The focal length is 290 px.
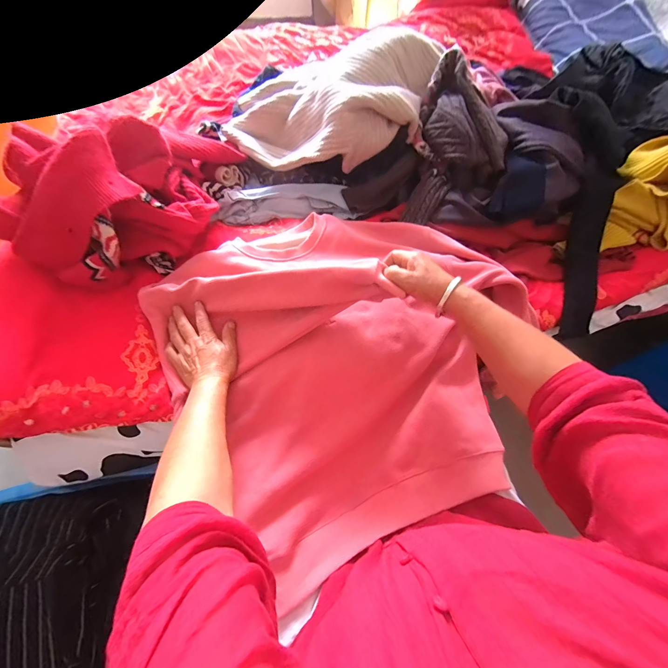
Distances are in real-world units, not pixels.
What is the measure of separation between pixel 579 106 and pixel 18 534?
1253 mm

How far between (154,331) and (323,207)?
447 mm

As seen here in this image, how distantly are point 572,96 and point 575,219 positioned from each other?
24.5 centimetres

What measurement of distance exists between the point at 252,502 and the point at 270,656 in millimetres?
235

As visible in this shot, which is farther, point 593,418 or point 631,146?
point 631,146

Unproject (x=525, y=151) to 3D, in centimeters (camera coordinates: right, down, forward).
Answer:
(37.9, -36.1, 57.2)

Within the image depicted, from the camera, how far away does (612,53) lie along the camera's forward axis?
683 mm

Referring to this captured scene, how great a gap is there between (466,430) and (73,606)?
2.091 ft

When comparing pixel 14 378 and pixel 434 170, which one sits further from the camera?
pixel 434 170

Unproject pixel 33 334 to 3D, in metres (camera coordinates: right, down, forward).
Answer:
(-0.433, 0.000, 0.416)

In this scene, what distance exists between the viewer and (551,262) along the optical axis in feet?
1.943

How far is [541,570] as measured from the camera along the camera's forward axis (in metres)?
0.218

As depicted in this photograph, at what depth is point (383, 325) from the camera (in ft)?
1.654

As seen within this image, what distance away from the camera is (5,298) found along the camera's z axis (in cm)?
41.6

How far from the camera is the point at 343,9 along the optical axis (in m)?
1.735

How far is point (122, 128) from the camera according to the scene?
1.463 ft

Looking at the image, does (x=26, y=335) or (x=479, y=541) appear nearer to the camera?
(x=479, y=541)

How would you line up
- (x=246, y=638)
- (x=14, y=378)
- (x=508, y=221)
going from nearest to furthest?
(x=246, y=638) → (x=14, y=378) → (x=508, y=221)

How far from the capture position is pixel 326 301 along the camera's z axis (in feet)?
1.454

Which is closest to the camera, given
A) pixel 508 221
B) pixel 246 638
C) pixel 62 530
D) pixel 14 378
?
pixel 246 638

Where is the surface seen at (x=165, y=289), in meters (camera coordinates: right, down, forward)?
(-0.275, -0.073, 0.471)

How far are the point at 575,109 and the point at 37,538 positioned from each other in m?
1.220

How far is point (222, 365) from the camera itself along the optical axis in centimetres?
44.1
